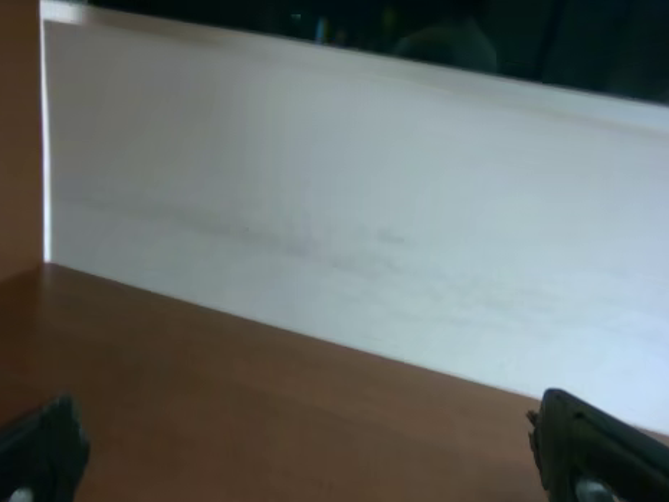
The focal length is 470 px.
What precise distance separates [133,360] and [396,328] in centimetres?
34.2

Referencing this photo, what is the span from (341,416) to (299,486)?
11.5 cm

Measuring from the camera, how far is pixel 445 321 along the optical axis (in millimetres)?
633

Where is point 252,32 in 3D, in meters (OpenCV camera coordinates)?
(-0.108, -0.286, 0.604)

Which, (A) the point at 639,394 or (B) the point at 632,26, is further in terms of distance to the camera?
(A) the point at 639,394

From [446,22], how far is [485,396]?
1.548 feet

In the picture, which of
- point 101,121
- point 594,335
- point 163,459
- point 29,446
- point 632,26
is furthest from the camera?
point 101,121

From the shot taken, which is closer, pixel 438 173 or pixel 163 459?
pixel 163 459

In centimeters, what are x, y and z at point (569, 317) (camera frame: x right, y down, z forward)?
(29.5, 8.4, 60.1)

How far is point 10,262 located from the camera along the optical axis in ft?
2.155

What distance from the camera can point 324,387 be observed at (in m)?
0.564

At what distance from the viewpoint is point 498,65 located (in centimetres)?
57.1

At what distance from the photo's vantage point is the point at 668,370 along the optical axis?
597 mm

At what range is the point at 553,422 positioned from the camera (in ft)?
0.296

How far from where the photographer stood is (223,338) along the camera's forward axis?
621 mm

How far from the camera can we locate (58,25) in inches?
24.38

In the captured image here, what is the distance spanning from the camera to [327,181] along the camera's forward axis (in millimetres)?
611

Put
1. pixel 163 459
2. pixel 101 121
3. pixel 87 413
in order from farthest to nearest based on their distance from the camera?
pixel 101 121 → pixel 87 413 → pixel 163 459

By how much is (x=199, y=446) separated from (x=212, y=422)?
0.036 meters

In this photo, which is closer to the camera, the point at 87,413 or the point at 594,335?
the point at 87,413

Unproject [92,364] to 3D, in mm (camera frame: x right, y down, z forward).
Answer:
(-274, 129, 514)

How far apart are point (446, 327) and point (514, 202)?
18.6 centimetres

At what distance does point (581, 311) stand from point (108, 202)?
0.670 meters
